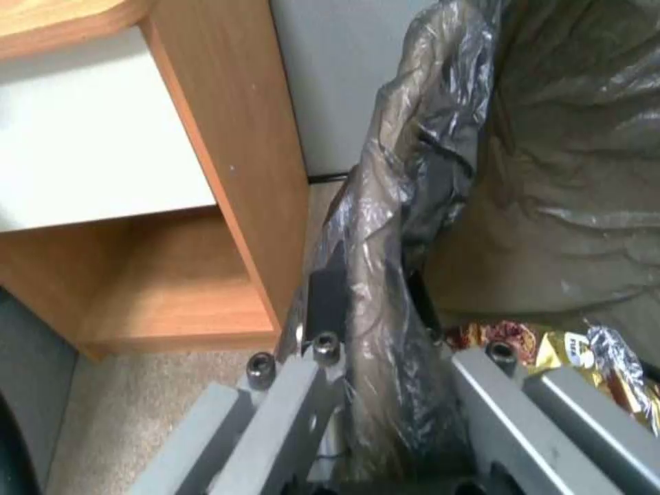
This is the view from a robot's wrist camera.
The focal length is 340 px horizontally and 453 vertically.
Between the surface at <97, 356> and the surface at <242, 155>, the more distant from the lens is the surface at <97, 356>.
The distance between the lens and the surface at <141, 247> is 685 millimetres.
Checking the surface at <93, 276> against the surface at <142, 95>, the farther from the camera turns out to be the surface at <93, 276>.
The distance from the camera to the surface at <94, 256> is 640 millimetres.
